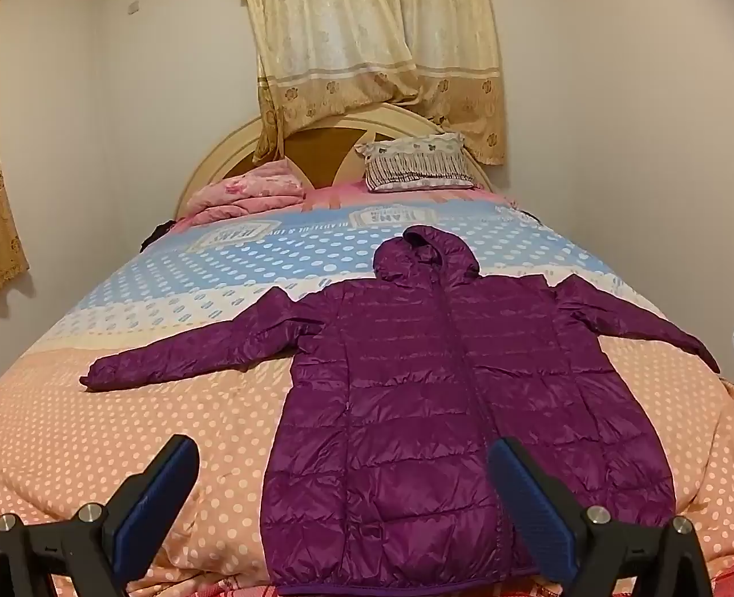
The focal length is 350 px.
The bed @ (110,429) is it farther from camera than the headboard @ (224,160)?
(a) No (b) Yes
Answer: a
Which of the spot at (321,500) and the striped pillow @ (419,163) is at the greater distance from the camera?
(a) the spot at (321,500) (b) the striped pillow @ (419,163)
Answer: b
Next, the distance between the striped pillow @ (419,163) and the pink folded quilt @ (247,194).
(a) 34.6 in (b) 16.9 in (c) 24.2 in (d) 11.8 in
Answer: a
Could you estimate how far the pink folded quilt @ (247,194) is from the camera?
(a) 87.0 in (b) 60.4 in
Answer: b
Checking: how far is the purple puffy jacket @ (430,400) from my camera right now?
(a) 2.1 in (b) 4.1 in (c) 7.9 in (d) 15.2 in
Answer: d
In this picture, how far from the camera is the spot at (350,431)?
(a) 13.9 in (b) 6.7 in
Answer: a
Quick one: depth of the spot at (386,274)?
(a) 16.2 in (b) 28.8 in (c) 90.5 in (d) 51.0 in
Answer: b
